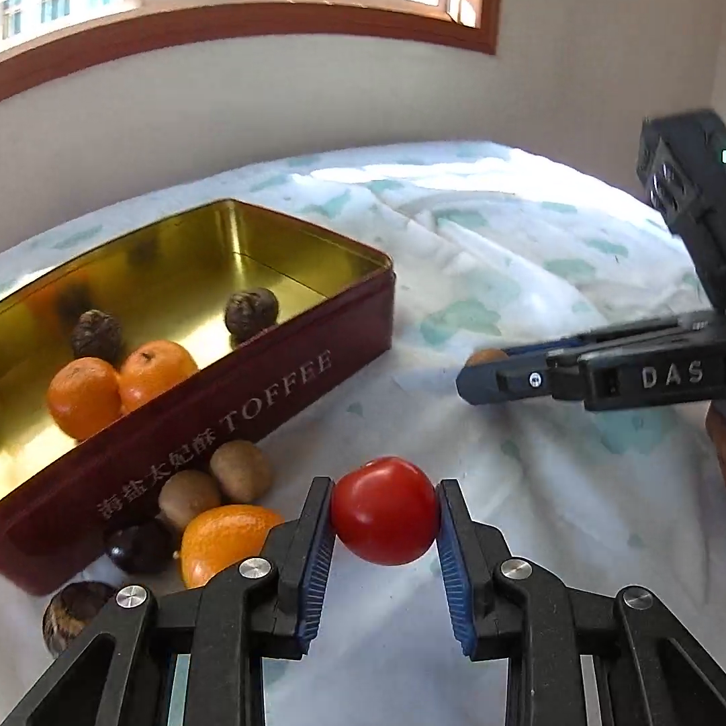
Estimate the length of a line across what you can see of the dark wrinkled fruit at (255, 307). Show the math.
Real size ≈ 3.2 cm
Opposite edges: (225, 324), (275, 297)
Apparent size = sqrt((275 - 225)^2 + (324 - 297)^2) = 57 px
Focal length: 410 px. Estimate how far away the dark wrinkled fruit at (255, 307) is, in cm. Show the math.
Distance = focal length * real size / apparent size = 410 * 3.2 / 57 = 23.0 cm
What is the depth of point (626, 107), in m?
1.103
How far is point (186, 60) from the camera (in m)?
0.438
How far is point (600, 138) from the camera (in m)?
1.140
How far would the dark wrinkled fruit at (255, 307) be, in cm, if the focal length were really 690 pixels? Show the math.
Distance = focal length * real size / apparent size = 690 * 3.2 / 57 = 38.7 cm
